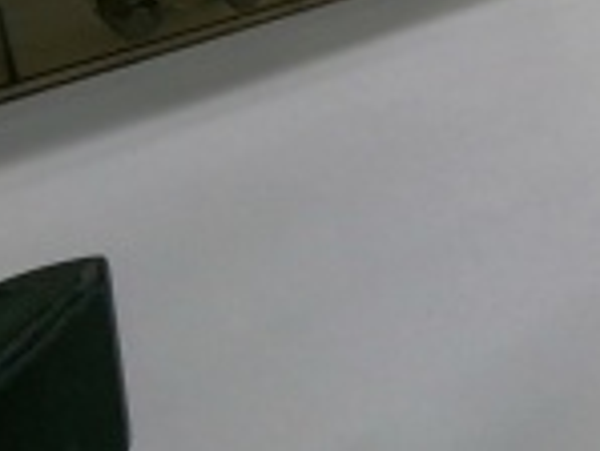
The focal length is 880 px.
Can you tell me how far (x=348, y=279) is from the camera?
169mm

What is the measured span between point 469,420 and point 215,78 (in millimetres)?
101

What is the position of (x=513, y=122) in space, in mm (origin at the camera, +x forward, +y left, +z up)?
(203, -51, 24)

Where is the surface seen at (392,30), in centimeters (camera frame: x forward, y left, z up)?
(22.4, -2.4, 5.0)

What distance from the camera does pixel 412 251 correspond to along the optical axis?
0.573 ft

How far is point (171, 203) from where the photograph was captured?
0.180m

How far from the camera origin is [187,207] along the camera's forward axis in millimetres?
180

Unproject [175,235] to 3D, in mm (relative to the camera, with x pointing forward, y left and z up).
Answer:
(175, 23, -2)

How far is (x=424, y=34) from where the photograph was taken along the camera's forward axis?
0.224m

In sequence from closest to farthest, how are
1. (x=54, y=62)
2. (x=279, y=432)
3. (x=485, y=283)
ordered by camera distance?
(x=279, y=432) → (x=485, y=283) → (x=54, y=62)

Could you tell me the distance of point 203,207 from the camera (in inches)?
7.08

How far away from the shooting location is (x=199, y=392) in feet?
0.498

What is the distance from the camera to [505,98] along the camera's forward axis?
0.209 meters

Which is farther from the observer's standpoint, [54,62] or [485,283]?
[54,62]

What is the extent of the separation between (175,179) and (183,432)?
0.058 metres

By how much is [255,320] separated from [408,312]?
0.093 feet

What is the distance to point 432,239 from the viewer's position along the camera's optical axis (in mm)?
177

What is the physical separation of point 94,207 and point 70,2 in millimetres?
43

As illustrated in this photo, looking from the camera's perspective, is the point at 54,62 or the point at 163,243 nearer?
the point at 163,243

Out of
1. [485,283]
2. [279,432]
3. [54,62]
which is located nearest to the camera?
[279,432]

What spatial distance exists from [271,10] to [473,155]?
62mm
